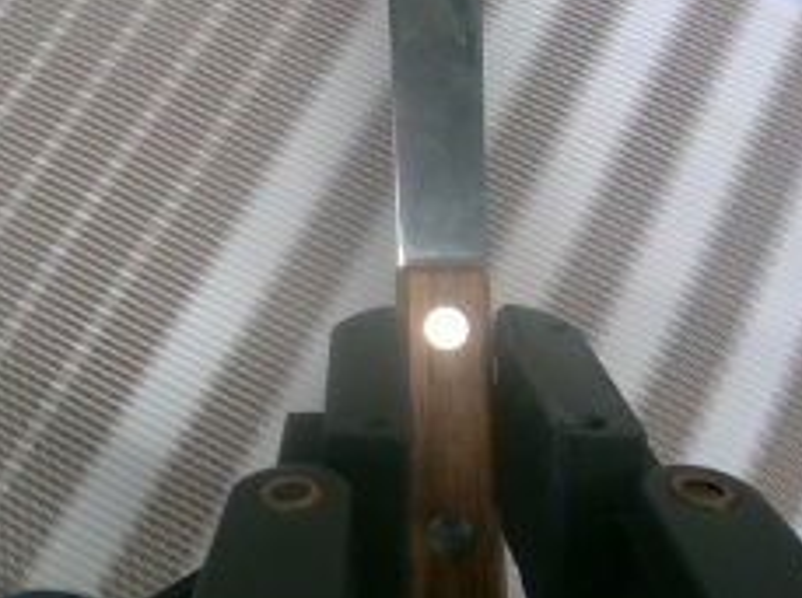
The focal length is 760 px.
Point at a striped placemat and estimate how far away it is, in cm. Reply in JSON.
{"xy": [19, 162], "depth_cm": 14.0}
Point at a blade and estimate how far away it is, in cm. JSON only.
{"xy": [446, 22], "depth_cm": 9.6}
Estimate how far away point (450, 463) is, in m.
0.09
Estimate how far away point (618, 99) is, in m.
0.15
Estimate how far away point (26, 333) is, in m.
0.13
